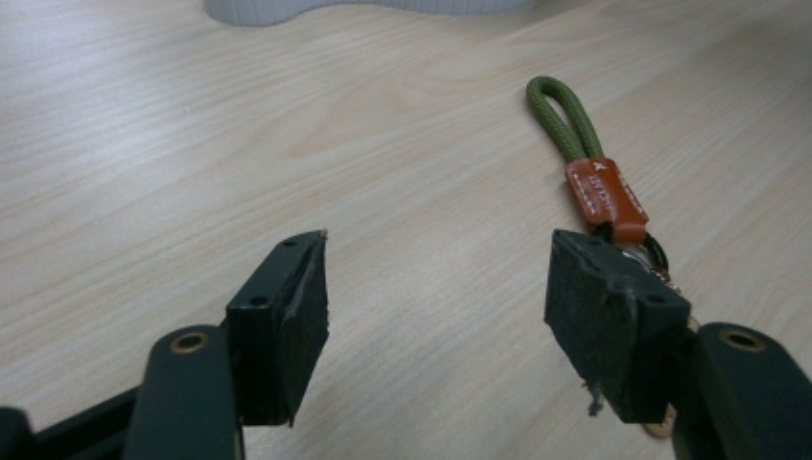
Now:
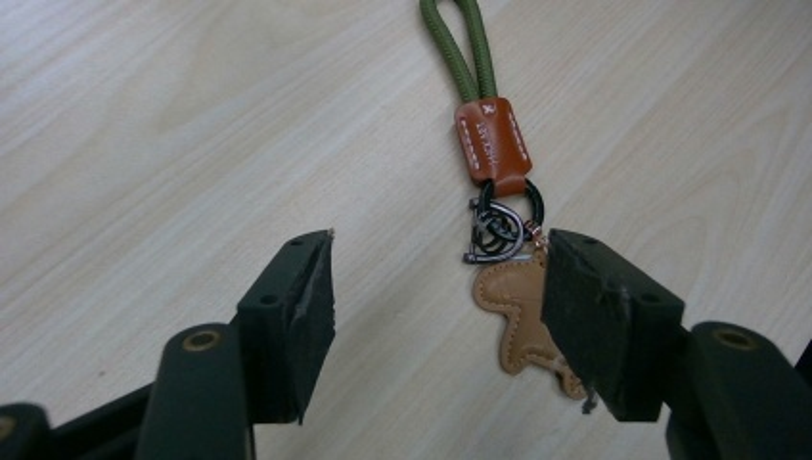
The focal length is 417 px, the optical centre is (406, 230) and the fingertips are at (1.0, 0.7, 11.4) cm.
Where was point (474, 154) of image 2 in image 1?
[588, 201]
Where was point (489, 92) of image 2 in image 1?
[596, 156]
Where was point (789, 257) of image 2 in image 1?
out of view
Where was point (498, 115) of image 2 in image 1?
[609, 173]
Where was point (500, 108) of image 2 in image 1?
[610, 167]
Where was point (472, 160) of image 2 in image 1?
[586, 206]
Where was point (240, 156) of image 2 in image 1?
[360, 182]
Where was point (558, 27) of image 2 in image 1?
[651, 124]
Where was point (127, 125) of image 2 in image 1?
[265, 149]
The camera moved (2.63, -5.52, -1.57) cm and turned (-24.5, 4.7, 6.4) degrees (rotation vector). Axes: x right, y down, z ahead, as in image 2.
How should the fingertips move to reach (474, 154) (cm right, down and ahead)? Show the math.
In image 1: (588, 201)
Lens distortion: small
Without the rotation = (588, 201) rotated by (24.5, -4.7, -6.4) degrees = (555, -13)
Parallax in y = -13 − 154 = -167 px
Pixels from centre = -13 − 230 = -243 px
Depth = (focal length × move down − pixels from centre × move ahead) / parallax = (417 × (-5.52) − (-243) × (-1.57)) / (-167) = (-2301.84 − 381.51) / (-167) = -2683.35 / (-167) = 16.1 cm
Right of the camera = (x − centre x) × depth / focal length = (474 − 406) × 16.1 / 417 = 2.6 cm
Down from the camera = (y − centre y) × depth / focal length = (154 − 230) × 16.1 / 417 = -2.9 cm
From the fingertips = (right, down, depth) − fingertips = (2.6, -2.9, 16.1) − (1.0, 0.7, 11.4) = (1.6, -3.6, 4.7) cm
Between the fingers? no
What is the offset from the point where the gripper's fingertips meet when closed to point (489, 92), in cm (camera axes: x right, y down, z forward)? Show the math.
In image 1: (596, 156)
Lens distortion: small
Without the rotation = (596, 156) rotated by (24.5, -4.7, -6.4) degrees = (568, -74)
Parallax in y = -74 − 92 = -166 px
Pixels from centre = -74 − 230 = -304 px
Depth = (focal length × move down − pixels from centre × move ahead) / parallax = (417 × (-5.52) − (-304) × (-1.57)) / (-166) = (-2301.84 − 477.28) / (-166) = -2779.12 / (-166) = 16.7 cm
Right of the camera = (x − centre x) × depth / focal length = (489 − 406) × 16.7 / 417 = 3.3 cm
Down from the camera = (y − centre y) × depth / focal length = (92 − 230) × 16.7 / 417 = -5.5 cm
From the fingertips = (right, down, depth) − fingertips = (3.3, -5.5, 16.7) − (1.0, 0.7, 11.4) = (2.3, -6.2, 5.3) cm
Between the fingers? no
